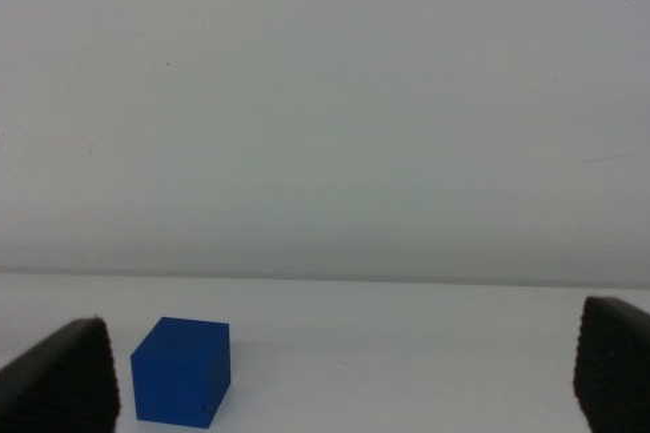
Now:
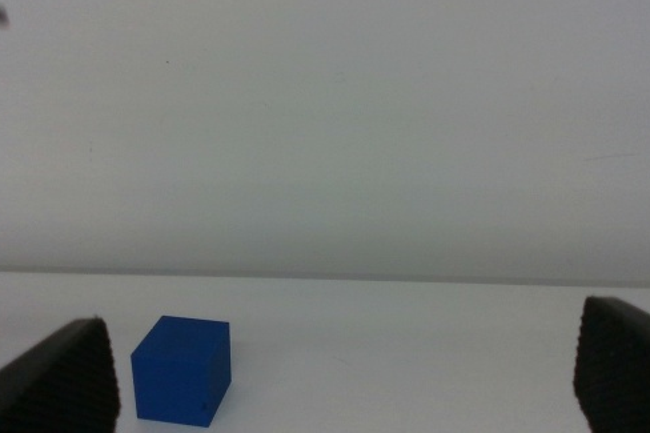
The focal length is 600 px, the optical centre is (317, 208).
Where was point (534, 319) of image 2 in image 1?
[534, 320]
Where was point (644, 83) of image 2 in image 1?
[643, 84]
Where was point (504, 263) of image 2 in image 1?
[503, 264]
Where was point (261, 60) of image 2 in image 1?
[261, 61]
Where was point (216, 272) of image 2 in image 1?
[215, 273]
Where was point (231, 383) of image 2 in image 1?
[230, 384]
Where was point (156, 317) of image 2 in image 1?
[155, 319]
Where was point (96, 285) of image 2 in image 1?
[95, 287]
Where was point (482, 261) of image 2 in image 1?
[482, 263]
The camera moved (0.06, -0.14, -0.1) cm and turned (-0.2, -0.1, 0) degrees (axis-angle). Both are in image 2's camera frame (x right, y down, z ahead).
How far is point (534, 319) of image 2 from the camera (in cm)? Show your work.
Match in image 1: (534, 320)
Lens distortion: small
Corrected for the turn = (534, 320) rotated by (0.2, 0.1, 0) degrees = (535, 318)
Parallax in x = 535 - 534 = 1 px, too small to triangulate
Depth by eye ≈ 55.2 cm
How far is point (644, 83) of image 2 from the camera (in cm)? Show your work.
Match in image 1: (643, 84)
Lens distortion: small
Corrected for the turn = (643, 84) rotated by (0.2, 0.1, 0) degrees = (645, 82)
Parallax in x = 645 - 644 = 1 px, too small to triangulate
Depth by eye ≈ 57.6 cm
